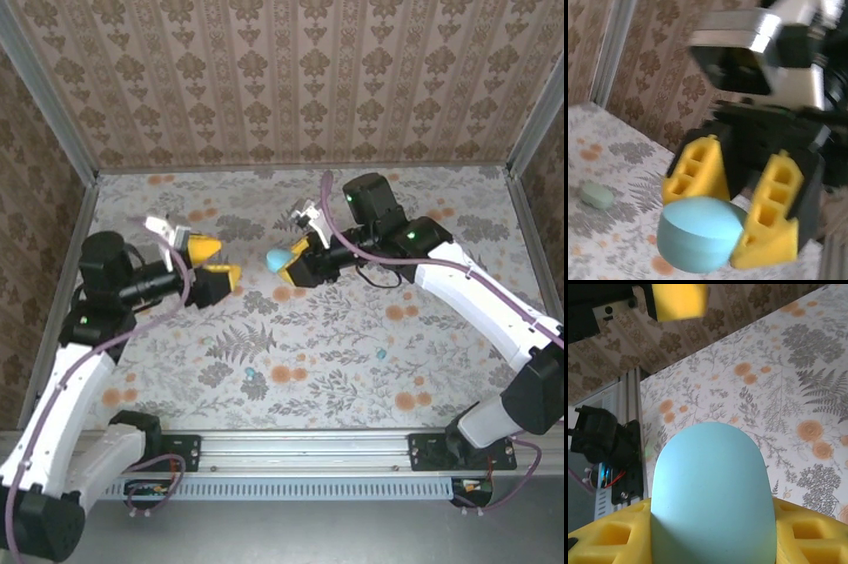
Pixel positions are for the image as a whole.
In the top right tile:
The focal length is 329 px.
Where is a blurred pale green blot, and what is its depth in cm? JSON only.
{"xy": [596, 196], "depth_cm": 57.8}
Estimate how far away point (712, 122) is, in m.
0.218
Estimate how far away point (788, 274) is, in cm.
63.4
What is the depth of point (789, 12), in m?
0.152
